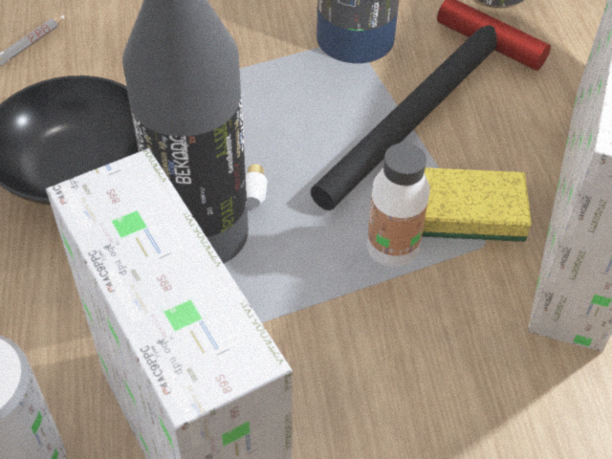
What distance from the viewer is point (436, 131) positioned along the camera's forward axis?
836 millimetres

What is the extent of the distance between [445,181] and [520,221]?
0.07 metres

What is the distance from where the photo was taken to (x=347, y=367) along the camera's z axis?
68.7cm

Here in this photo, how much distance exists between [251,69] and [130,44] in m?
0.29

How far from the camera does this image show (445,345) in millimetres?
700

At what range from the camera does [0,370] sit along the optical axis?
543 millimetres

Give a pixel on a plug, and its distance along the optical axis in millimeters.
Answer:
(255,185), 766 millimeters

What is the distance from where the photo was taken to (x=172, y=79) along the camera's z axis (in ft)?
1.93

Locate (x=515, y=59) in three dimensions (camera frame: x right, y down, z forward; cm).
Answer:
(19.7, -16.0, 88.5)

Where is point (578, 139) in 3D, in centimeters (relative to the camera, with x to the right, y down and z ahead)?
(20.4, -6.8, 70.6)

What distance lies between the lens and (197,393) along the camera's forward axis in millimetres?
442

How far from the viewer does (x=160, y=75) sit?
23.12 inches

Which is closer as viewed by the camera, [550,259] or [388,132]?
[550,259]

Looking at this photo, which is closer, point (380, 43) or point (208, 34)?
point (208, 34)

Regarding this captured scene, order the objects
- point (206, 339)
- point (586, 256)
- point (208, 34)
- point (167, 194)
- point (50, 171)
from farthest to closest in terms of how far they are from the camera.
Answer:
point (50, 171) > point (586, 256) > point (208, 34) > point (167, 194) > point (206, 339)

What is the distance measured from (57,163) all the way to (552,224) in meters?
0.41

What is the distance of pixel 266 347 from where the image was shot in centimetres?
45.8

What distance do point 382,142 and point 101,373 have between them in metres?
0.30

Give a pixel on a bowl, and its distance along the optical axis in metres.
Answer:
[62, 133], 0.822 metres
